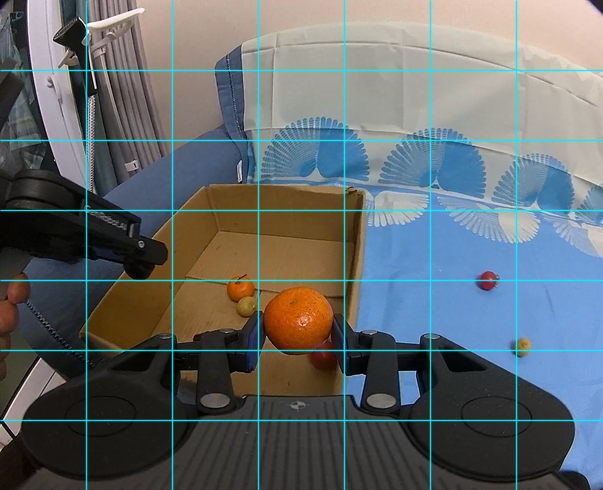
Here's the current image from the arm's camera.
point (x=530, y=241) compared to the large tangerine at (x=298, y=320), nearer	the large tangerine at (x=298, y=320)
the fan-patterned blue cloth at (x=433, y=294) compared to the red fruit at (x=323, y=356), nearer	the red fruit
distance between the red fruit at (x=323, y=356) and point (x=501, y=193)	609 mm
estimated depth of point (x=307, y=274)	440 mm
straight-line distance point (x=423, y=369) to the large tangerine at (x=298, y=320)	60 mm
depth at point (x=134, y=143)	857 mm
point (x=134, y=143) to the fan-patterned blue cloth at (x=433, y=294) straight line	1047 mm
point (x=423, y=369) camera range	79 mm
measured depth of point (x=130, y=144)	827 mm
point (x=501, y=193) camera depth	564 mm
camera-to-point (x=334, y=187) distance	444 mm
